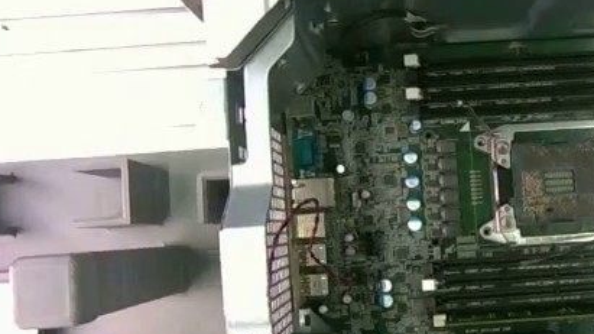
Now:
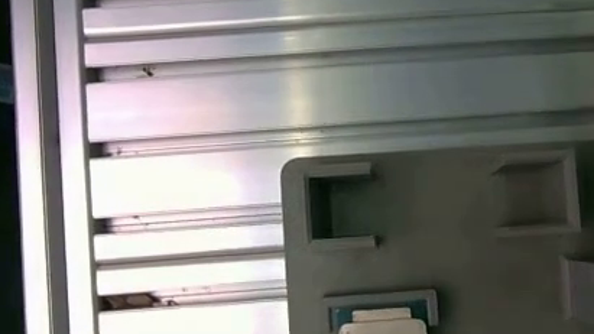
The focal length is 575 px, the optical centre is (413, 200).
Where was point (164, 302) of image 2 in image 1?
out of view
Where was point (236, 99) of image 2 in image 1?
out of view
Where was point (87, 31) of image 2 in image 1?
out of view
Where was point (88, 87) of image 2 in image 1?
out of view
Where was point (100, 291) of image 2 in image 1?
out of view
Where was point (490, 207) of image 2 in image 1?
[105, 204]
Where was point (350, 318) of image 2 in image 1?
out of view
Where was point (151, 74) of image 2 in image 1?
out of view
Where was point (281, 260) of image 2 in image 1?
out of view
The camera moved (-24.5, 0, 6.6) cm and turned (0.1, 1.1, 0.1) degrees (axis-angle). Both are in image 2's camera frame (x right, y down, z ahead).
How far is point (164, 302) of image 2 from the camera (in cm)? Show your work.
In image 1: out of view, so can't triangulate
Depth by eye ≈ 29.6 cm
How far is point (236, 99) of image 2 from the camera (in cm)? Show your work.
In image 1: out of view, so can't triangulate
Depth by eye ≈ 30.1 cm
